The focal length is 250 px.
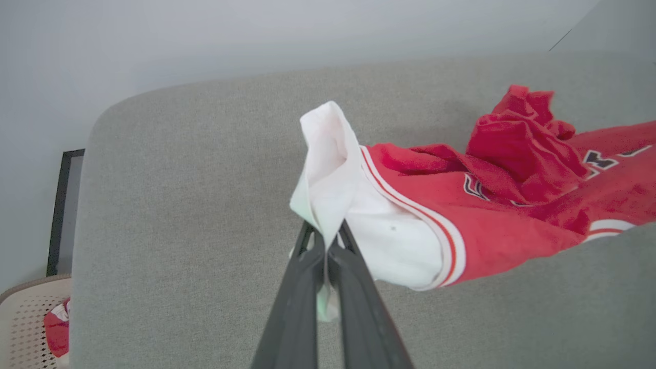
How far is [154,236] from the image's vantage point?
307 mm

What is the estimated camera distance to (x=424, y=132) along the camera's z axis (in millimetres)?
361

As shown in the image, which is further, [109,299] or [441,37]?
[441,37]

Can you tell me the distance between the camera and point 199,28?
1.349 feet

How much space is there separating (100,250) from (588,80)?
81.8cm

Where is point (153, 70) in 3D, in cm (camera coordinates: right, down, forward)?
(-33.0, -20.2, 46.7)

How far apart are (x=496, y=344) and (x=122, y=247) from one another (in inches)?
18.49

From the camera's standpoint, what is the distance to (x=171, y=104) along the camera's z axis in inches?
15.14

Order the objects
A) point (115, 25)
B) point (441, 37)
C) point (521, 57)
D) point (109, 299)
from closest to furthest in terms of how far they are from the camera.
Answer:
point (109, 299)
point (115, 25)
point (521, 57)
point (441, 37)

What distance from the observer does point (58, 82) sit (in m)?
0.433

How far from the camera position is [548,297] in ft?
1.001

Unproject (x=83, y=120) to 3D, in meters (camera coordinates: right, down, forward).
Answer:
(-0.549, -0.128, 0.543)

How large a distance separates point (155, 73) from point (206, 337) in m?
0.470

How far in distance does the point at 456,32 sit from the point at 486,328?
57.5cm

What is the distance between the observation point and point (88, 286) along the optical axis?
288 mm

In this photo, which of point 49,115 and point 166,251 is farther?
point 49,115

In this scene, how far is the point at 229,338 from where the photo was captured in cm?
27.6

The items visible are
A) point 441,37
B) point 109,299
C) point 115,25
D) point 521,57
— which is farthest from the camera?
point 441,37

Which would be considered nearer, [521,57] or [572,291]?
[572,291]

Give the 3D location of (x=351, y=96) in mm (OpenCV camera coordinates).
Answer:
(37, -124, 386)

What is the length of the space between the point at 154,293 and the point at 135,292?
0.023 m

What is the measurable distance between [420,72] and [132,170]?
0.461m

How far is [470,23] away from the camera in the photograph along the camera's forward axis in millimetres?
535
